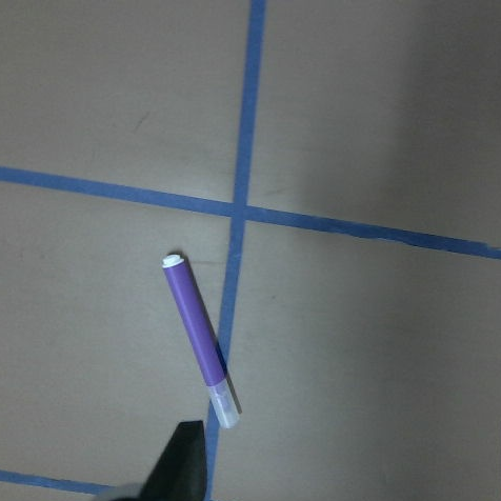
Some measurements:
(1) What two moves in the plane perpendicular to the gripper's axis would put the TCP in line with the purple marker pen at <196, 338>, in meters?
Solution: left 0.097 meters, then down 0.023 meters
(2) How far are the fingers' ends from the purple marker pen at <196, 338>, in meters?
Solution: 0.208 meters
